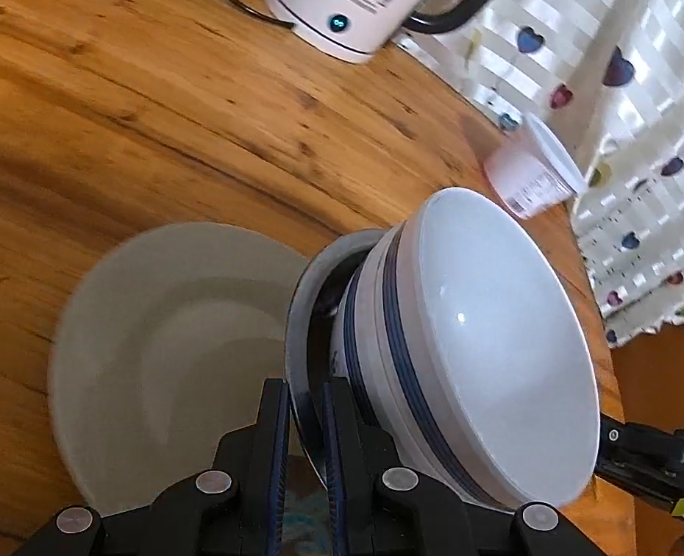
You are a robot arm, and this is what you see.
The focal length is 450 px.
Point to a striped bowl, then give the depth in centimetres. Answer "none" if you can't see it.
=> (484,344), 17.3 cm
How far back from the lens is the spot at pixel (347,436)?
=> It's roughly 9.4 cm from the lens.
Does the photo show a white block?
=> Nope.
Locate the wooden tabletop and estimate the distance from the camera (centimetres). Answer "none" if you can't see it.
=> (13,116), 18.3 cm
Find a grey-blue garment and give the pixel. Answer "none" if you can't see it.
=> none
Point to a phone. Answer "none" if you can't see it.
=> none
